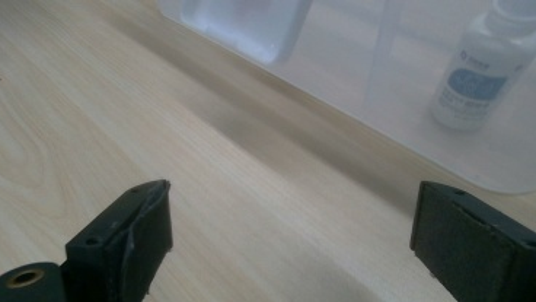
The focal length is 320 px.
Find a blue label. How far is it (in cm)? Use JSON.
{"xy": [477, 83], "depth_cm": 14.7}
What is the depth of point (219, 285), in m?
0.14
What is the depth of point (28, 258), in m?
0.16
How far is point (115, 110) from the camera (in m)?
0.21
